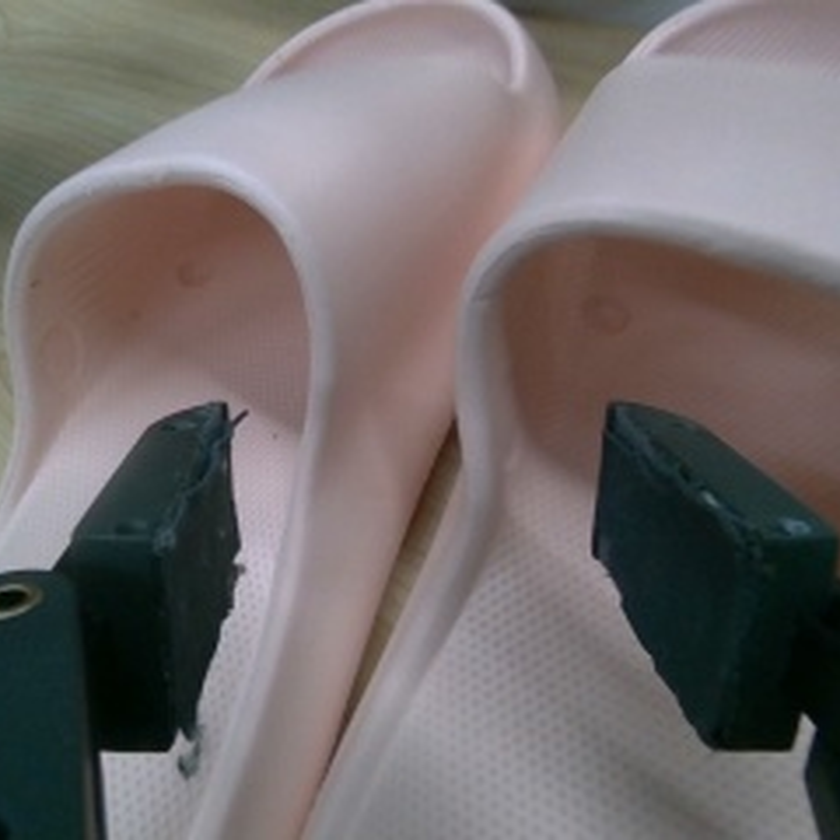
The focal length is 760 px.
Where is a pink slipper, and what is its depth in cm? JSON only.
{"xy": [337, 250], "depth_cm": 13.7}
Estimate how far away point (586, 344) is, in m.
0.18
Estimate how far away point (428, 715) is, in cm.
15.3
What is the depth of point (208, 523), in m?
0.08
